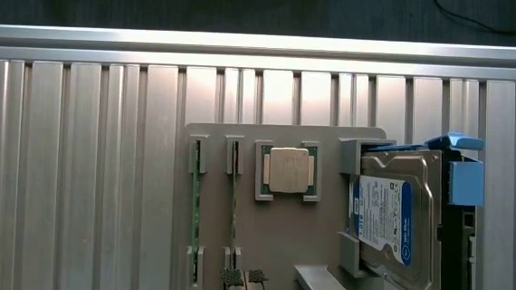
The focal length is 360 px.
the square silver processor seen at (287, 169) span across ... 4.3 centimeters
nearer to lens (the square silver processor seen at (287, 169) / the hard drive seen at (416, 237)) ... the hard drive
